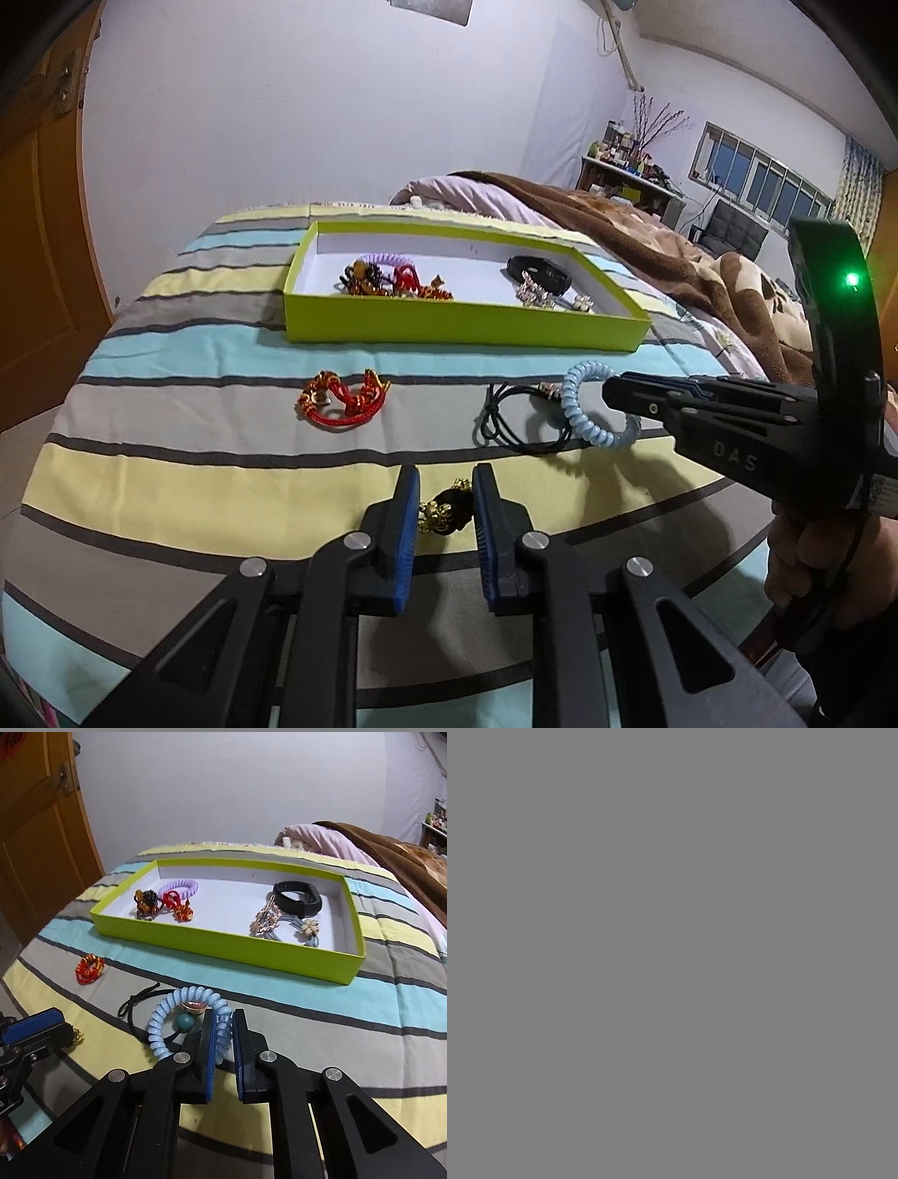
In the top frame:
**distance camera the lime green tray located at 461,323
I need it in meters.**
0.212

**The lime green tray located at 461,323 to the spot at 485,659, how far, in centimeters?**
18.0

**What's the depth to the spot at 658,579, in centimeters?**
5.7

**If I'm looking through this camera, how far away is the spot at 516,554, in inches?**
2.9

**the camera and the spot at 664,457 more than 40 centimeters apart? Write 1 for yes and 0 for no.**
0

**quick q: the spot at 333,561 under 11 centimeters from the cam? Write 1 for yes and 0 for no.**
1

